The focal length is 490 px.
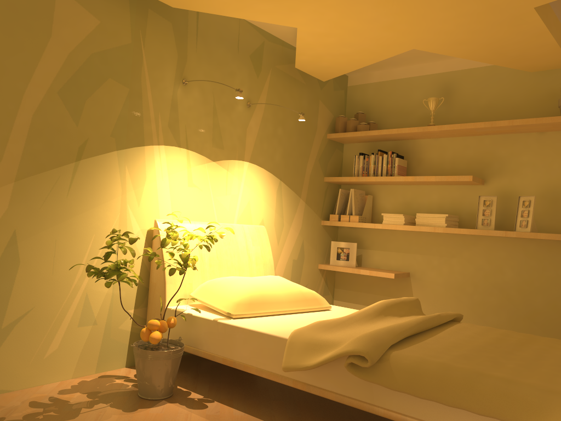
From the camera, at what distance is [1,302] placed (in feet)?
7.67

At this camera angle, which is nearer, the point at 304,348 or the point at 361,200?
the point at 304,348

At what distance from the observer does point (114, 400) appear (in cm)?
237

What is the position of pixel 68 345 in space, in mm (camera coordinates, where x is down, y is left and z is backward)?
(722, 1139, -2608)

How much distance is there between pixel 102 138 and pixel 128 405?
1.42m

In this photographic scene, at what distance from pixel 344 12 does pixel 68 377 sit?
2.54 metres

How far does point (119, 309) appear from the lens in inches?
112

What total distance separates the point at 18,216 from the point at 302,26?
1954mm

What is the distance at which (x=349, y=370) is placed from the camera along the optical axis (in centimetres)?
193

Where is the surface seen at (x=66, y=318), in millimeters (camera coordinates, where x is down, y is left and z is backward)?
(575, 1143, -2597)

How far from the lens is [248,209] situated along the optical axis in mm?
3681

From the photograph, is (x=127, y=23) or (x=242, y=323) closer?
(x=242, y=323)

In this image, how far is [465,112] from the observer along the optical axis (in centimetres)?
400

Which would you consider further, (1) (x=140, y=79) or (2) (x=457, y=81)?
(2) (x=457, y=81)

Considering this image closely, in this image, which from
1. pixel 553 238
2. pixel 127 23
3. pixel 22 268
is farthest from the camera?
pixel 553 238

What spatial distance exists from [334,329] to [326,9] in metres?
1.78

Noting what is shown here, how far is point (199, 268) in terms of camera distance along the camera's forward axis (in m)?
3.09

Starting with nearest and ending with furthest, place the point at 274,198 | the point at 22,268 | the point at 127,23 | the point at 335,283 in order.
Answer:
the point at 22,268
the point at 127,23
the point at 274,198
the point at 335,283

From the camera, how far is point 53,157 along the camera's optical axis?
2.51 m

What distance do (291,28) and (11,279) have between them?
2.58m

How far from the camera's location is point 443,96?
4125mm

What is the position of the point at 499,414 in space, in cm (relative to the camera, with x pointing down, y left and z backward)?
(68, -73, -163)

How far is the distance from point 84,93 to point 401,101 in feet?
9.14
